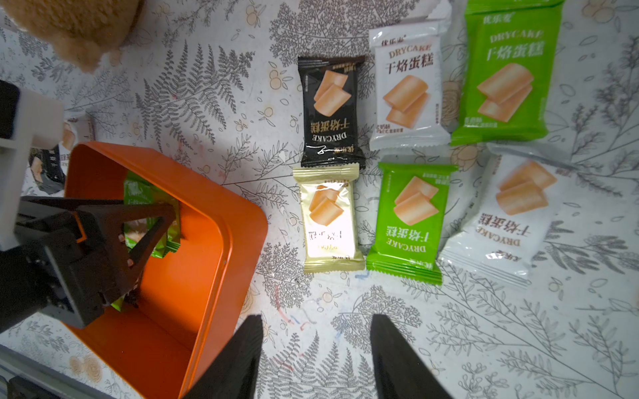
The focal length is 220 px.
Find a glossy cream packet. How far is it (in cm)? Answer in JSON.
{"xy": [333, 252], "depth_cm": 18.4}
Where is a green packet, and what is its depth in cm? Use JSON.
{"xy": [513, 29], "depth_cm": 13.6}
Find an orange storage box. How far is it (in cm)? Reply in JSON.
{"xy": [160, 342], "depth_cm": 25.3}
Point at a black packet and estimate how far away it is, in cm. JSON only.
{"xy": [331, 147], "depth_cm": 17.5}
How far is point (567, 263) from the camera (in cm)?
14.9
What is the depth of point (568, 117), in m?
0.143
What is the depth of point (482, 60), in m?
0.143
